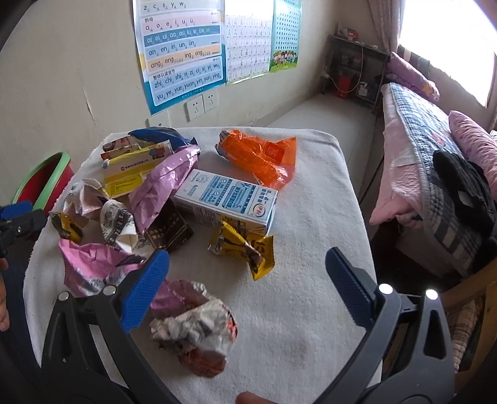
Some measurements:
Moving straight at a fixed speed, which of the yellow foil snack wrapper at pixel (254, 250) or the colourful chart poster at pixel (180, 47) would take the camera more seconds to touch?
The colourful chart poster.
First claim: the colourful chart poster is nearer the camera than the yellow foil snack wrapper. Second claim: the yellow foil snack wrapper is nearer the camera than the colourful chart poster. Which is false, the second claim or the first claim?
The first claim.
